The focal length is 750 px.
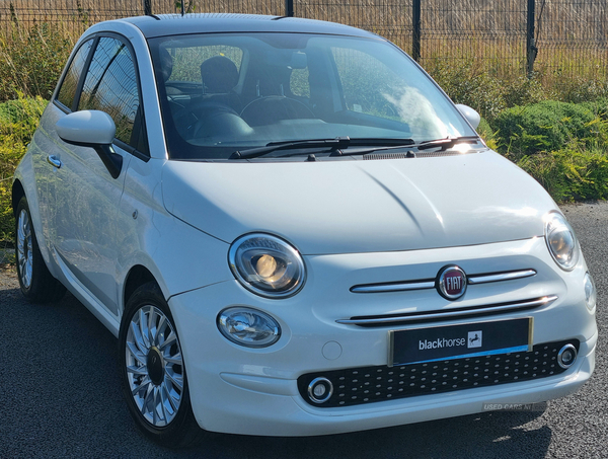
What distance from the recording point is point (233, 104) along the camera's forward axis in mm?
3553

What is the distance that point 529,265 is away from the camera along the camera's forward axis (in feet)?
9.12

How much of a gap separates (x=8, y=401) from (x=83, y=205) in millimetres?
981

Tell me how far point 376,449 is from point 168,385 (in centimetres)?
87

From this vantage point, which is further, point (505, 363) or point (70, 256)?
point (70, 256)

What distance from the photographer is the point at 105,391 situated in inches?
141

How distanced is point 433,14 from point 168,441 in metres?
11.5

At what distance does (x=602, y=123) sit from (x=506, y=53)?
3.09m

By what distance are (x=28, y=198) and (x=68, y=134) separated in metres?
1.37

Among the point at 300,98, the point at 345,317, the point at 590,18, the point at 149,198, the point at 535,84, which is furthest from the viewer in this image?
the point at 590,18

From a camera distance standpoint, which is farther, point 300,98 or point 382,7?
point 382,7

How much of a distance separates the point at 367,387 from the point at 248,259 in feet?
2.01

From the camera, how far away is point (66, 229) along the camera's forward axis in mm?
3943

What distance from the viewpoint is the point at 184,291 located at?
8.71 ft

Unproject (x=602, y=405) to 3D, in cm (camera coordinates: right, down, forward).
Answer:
(136, 81, 342)

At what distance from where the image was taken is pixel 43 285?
472 cm

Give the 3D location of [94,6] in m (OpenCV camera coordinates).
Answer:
(-3.42, -3.65, 12.24)

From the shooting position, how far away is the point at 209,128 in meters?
3.37

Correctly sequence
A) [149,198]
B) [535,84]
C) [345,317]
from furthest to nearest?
[535,84]
[149,198]
[345,317]

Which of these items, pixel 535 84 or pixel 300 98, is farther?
pixel 535 84

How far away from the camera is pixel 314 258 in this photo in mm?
2596

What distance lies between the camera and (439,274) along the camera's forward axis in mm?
2645

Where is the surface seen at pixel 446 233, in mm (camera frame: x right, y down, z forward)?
(520, 15, 2734)
